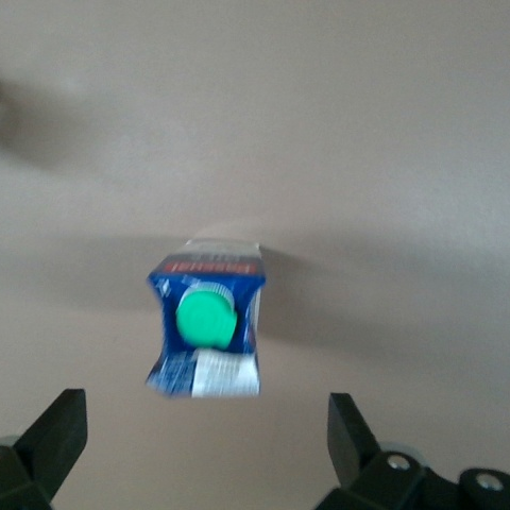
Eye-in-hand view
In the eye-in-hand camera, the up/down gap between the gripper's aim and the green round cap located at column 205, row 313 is 0.025 meters up.
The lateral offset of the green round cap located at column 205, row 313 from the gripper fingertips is 0.006 meters left.
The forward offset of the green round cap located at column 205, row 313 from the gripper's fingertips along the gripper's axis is 0.072 meters.
